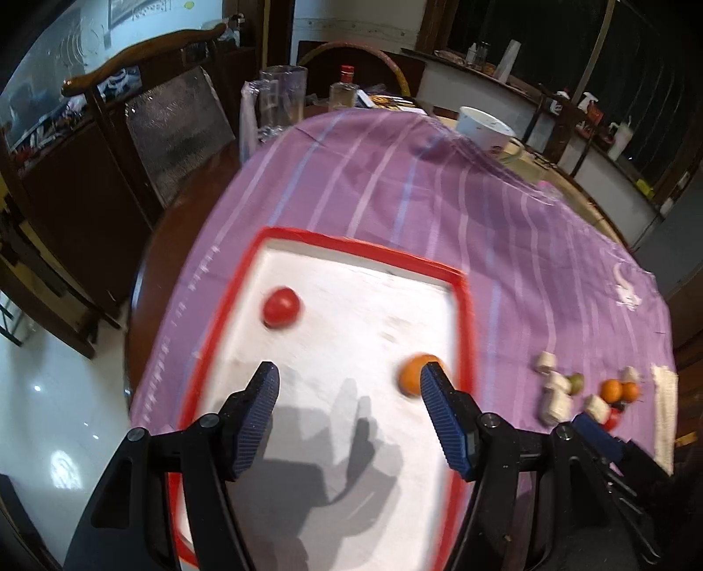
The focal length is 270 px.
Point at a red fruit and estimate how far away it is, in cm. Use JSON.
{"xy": [281, 308], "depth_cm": 20.4}
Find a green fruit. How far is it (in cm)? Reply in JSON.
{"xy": [574, 381], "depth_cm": 21.0}
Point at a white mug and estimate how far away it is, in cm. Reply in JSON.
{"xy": [482, 128], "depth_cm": 32.4}
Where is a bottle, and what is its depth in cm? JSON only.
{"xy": [342, 92], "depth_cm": 45.0}
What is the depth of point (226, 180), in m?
0.36
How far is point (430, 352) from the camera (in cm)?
22.6
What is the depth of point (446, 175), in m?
0.37
